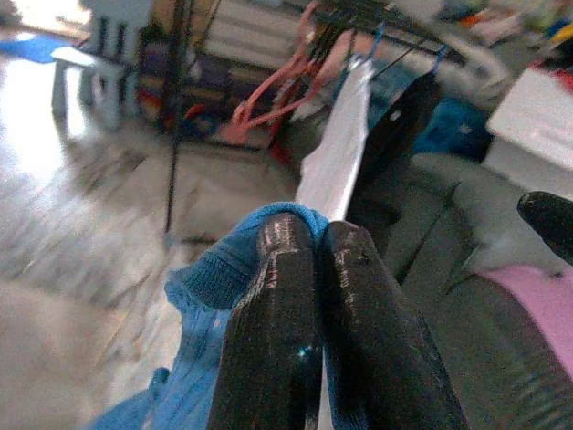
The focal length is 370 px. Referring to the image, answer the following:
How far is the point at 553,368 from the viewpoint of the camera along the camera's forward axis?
0.69m

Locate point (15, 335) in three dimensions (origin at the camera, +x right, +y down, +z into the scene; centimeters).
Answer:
(-61.8, 27.4, 84.1)

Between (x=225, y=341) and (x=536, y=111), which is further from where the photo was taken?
(x=536, y=111)

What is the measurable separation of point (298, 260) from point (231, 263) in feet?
0.14

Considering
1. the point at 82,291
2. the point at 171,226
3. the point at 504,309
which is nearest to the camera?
the point at 504,309

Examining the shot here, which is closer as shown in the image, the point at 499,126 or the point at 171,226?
the point at 499,126

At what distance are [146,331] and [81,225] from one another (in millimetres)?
453

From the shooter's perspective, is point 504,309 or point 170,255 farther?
point 170,255

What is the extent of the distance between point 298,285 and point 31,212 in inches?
52.77

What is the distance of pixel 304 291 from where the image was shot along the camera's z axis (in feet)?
0.21

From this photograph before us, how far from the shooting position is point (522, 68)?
3.360ft

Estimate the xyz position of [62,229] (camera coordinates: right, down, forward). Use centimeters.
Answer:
(-68.2, 4.5, 112.2)

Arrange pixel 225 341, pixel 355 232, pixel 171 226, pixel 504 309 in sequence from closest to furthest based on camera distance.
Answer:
pixel 225 341 → pixel 355 232 → pixel 504 309 → pixel 171 226

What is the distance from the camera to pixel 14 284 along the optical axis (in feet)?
3.05

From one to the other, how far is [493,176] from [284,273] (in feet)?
3.51

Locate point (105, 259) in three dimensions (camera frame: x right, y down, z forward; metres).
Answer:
(-0.528, 0.131, 1.076)

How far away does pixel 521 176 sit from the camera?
1.04 metres

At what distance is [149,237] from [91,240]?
0.17m

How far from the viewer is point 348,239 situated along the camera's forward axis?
0.08 meters

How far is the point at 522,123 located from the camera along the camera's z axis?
0.97 metres

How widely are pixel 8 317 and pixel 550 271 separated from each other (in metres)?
1.34

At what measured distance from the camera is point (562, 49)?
97.3cm

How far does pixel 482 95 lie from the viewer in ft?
3.65
